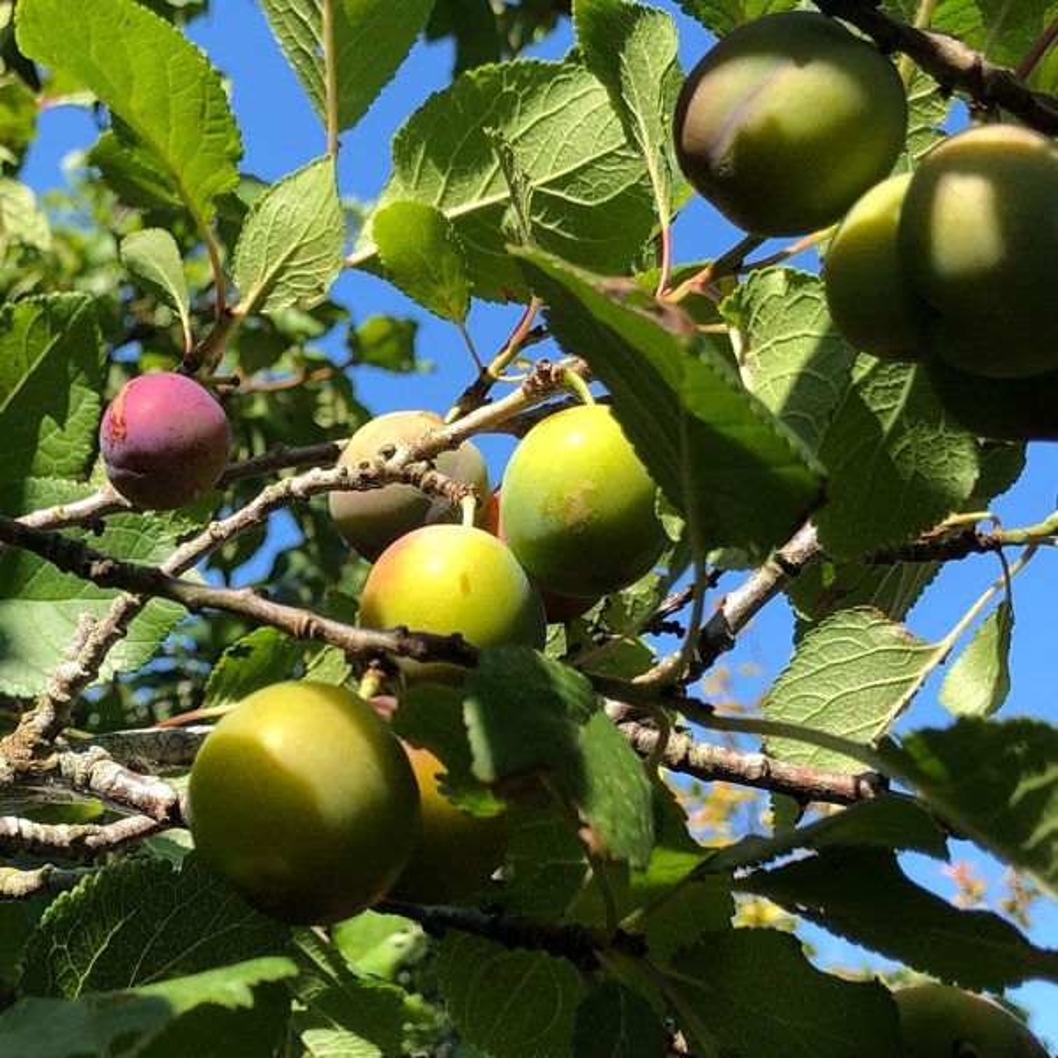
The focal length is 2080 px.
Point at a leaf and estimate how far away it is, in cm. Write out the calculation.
Position in the image: (681, 413)
Edges: (533, 251), (790, 529)
Span in the image = √((790 - 533)² + (529 - 251)²) = 379 px
True span ≈ 5.7 cm
Depth = focal length × true span / span in the image = 2080 × 5.7 / 379 = 31.3 cm
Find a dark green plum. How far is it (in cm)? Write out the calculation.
Position in the image: (789, 122)
Edges: (686, 175), (894, 69)
Span in the image = √((894 - 686)² + (175 - 69)²) = 233 px
True span ≈ 3.7 cm
Depth = focal length × true span / span in the image = 2080 × 3.7 / 233 = 33.0 cm
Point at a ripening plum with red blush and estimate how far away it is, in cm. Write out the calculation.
Position in the image: (164, 441)
Edges: (159, 510), (170, 372)
Span in the image = √((170 - 159)² + (510 - 372)²) = 138 px
True span ≈ 3.2 cm
Depth = focal length × true span / span in the image = 2080 × 3.2 / 138 = 48.2 cm
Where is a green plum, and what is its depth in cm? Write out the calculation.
Position in the image: (304, 803)
Edges: (260, 690), (350, 914)
Span in the image = √((350 - 260)² + (914 - 690)²) = 241 px
True span ≈ 3.7 cm
Depth = focal length × true span / span in the image = 2080 × 3.7 / 241 = 31.9 cm
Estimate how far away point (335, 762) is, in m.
0.315
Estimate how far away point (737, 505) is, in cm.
32.8
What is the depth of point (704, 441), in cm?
31.6
